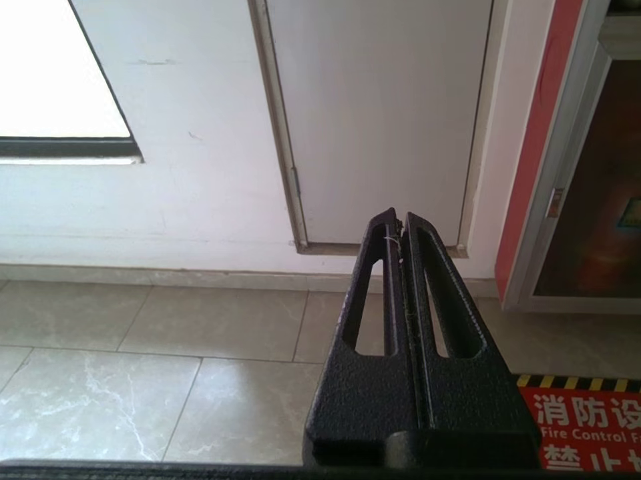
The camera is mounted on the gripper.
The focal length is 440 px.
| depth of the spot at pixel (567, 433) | 105cm. |
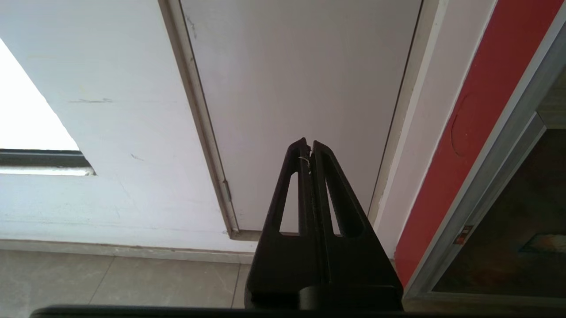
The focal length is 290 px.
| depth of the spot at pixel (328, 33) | 60cm. |
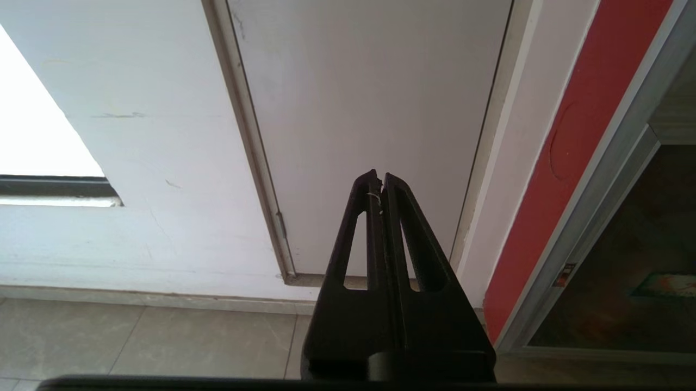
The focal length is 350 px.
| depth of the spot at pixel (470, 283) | 105cm. |
